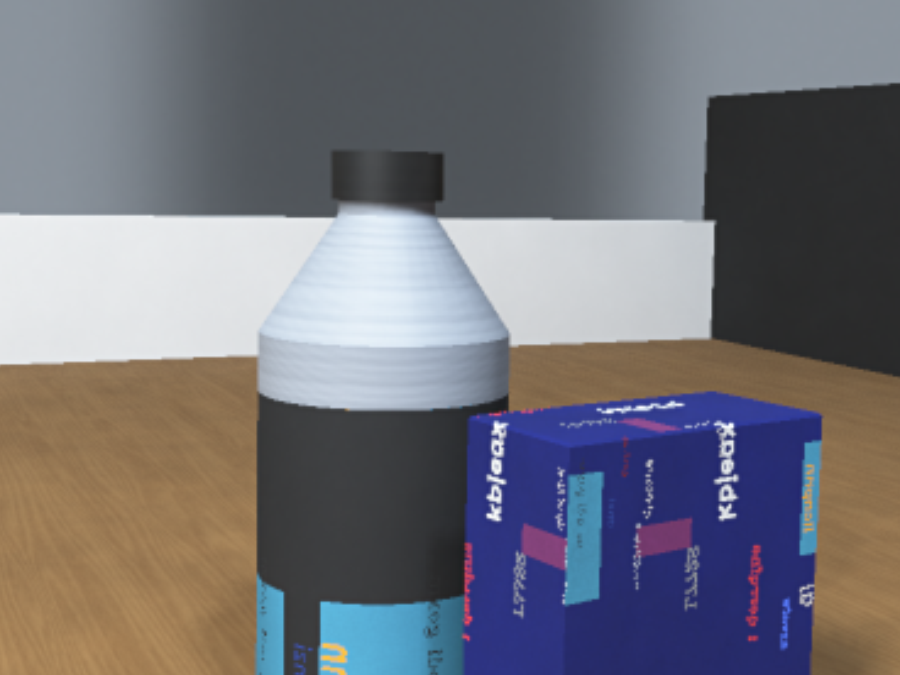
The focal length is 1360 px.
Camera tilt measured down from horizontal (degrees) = 7
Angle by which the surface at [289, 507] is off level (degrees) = 90
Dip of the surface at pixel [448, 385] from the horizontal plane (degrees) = 90
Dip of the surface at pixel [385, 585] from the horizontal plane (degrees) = 90
